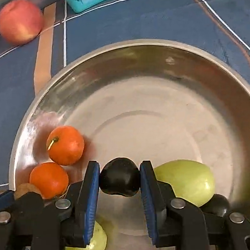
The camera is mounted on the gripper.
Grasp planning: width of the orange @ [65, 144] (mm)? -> 34 mm
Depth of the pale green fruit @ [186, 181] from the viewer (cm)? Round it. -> 12 cm
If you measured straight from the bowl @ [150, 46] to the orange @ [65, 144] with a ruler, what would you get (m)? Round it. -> 0.12 m
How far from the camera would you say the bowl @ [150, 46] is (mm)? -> 171 mm
